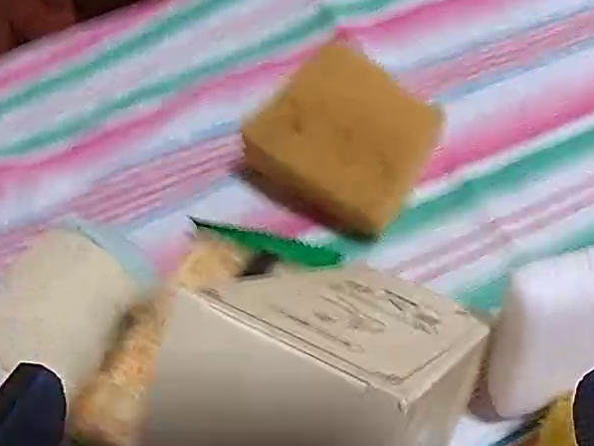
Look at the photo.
If the fingers spread to 3.4 cm, is the sponge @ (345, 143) too wide for them?
Yes.
With respect to the sponge, is the pale soft toy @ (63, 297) on the right or the left as seen in the photo?
left
The sponge won't move. To reach it, does the pale soft toy go up or down in the image?
up
